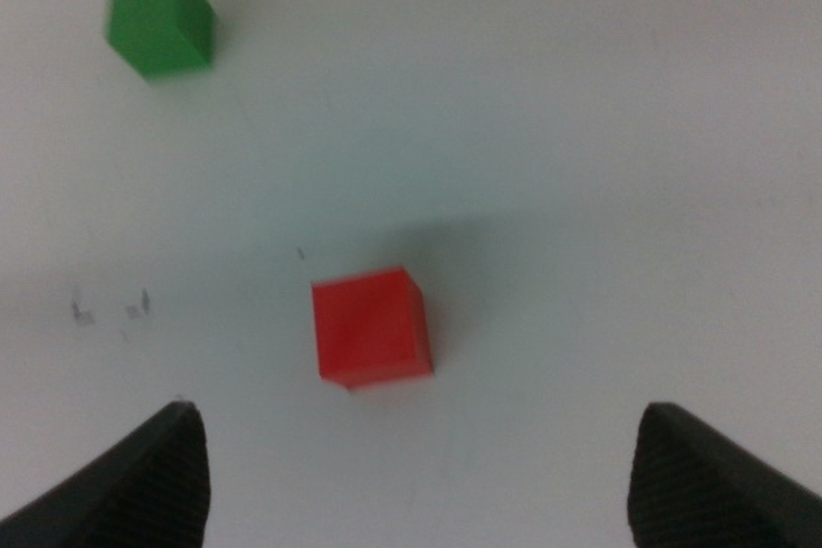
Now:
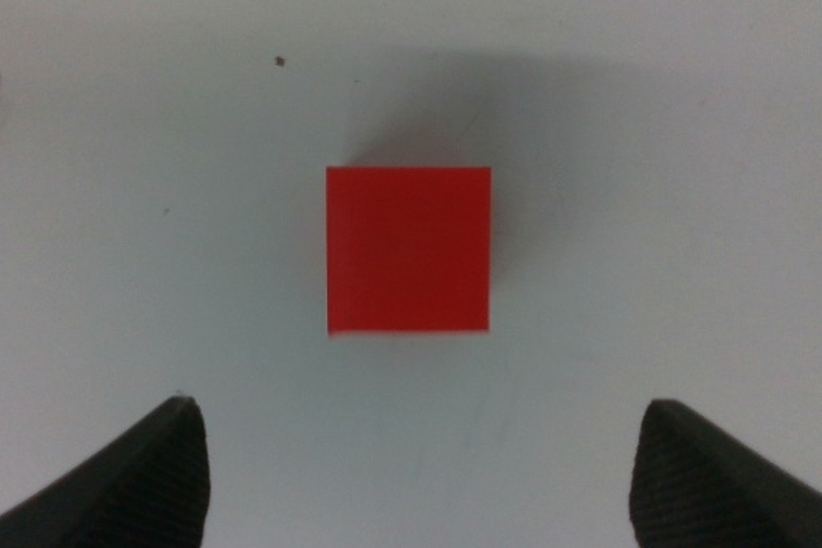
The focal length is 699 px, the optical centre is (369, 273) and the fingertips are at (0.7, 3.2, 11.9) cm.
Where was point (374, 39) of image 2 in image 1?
[352, 231]
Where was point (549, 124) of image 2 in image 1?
[463, 254]
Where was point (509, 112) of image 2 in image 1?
[437, 251]
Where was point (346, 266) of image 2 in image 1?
[326, 335]
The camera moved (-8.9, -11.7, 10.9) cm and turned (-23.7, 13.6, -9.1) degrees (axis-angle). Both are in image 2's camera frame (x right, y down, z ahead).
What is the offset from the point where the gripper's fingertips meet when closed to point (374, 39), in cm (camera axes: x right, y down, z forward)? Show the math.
Match in image 1: (352, 231)
Lens distortion: small
With the camera's turn undone = (352, 231) rotated by (23.7, -13.6, 9.1) degrees = (201, -111)
Disparity in x = 201 - 374 = -173 px
Pixels from centre = 201 - 369 = -168 px
Depth = (focal length · move right - pixels from centre · move ahead) / disparity = (699 · (-8.9) - (-168) · 10.9) / (-173) = (-6221.1 - (-1831.2)) / (-173) = -4389.9 / (-173) = 25.4 cm
Right of the camera = (x - centre x) · depth / focal length = (374 - 369) · 25.4 / 699 = 0.2 cm
Down from the camera = (y - centre y) · depth / focal length = (39 - 273) · 25.4 / 699 = -8.5 cm
Offset = (right, down, depth) - fingertips = (0.2, -8.5, 25.4) - (0.7, 3.2, 11.9) = (-0.5, -11.7, 13.5) cm
If I closed now, would that point be between the fingertips? no
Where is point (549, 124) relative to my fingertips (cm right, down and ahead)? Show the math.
Match in image 1: (463, 254)
Lens distortion: small
With the camera's turn undone = (463, 254) rotated by (23.7, -13.6, 9.1) degrees = (322, -53)
Disparity in x = 322 - 549 = -227 px
Pixels from centre = 322 - 369 = -47 px
Depth = (focal length · move right - pixels from centre · move ahead) / disparity = (699 · (-8.9) - (-47) · 10.9) / (-227) = (-6221.1 - (-512.3)) / (-227) = -5708.8 / (-227) = 25.1 cm
Right of the camera = (x - centre x) · depth / focal length = (549 - 369) · 25.1 / 699 = 6.5 cm
Down from the camera = (y - centre y) · depth / focal length = (124 - 273) · 25.1 / 699 = -5.4 cm
Offset = (right, down, depth) - fingertips = (6.5, -5.4, 25.1) - (0.7, 3.2, 11.9) = (5.8, -8.6, 13.2) cm
If I closed now, would that point be between the fingertips? no
